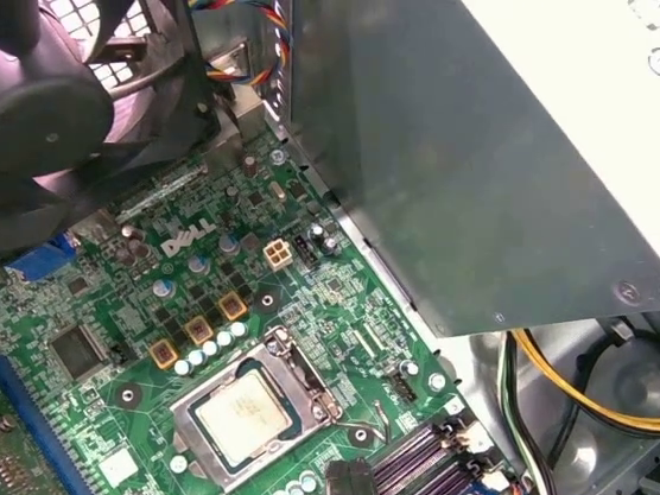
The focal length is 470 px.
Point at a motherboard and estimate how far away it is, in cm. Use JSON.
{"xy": [210, 349], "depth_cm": 20.8}
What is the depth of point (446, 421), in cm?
20.6
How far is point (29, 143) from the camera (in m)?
0.123
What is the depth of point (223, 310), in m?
0.211
